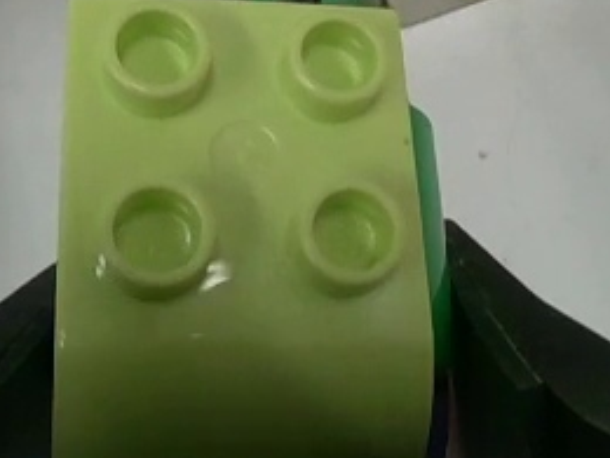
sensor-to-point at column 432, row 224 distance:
11 cm
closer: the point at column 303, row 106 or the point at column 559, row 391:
The point at column 559, row 391
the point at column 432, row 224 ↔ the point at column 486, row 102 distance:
37 cm
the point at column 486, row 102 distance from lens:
47 cm
